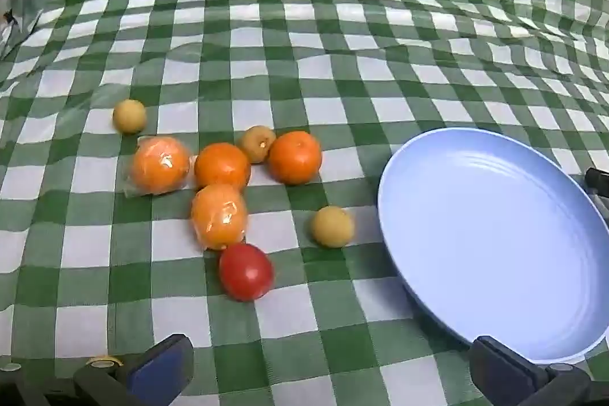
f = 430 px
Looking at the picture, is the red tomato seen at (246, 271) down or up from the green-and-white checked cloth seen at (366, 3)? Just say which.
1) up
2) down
2)
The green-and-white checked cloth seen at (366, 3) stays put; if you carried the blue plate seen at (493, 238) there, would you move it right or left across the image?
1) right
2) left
2)
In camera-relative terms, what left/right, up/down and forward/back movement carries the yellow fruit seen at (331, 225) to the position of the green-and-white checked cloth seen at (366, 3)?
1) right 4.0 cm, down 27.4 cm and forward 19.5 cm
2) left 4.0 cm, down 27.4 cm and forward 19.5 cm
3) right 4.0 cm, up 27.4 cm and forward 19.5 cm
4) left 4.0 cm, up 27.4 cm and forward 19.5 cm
3)
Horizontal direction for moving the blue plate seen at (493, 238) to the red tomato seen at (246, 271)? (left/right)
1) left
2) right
1)
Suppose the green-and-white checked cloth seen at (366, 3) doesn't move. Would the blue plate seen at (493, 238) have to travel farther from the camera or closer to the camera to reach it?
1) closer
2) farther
2)
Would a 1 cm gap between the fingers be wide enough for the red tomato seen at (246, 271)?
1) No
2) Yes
1)
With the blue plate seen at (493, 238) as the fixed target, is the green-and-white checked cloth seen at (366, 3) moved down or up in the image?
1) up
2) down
2)
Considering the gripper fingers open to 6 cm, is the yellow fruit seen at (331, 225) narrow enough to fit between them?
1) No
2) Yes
2)
